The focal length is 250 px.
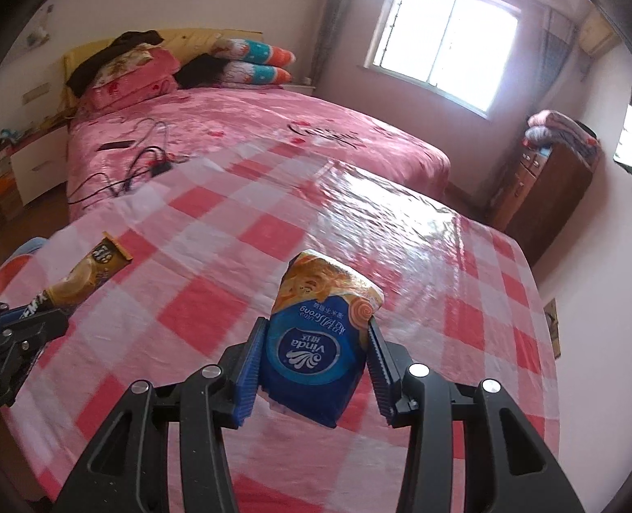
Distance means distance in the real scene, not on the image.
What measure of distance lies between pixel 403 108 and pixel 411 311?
2610 mm

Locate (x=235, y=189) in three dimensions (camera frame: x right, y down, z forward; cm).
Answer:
(-10.2, -8.6, 30.0)

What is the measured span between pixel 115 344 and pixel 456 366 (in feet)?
0.89

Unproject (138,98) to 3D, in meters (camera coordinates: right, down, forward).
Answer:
(-1.107, -0.989, 1.029)

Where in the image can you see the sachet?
[84,272]

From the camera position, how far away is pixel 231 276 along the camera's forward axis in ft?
0.66

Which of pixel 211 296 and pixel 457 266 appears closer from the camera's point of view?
pixel 211 296

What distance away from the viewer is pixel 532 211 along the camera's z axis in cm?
99.1

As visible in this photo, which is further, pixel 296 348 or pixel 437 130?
pixel 437 130

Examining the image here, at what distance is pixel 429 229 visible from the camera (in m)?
0.33

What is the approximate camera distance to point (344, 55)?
216.9cm

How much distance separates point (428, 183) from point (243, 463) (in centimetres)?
119.3

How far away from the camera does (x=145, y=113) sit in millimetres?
879

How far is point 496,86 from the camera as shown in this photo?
1.45 m

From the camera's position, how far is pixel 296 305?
105 millimetres

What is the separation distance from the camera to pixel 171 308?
16.5 cm

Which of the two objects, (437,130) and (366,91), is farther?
(366,91)

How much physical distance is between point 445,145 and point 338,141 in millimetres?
1842
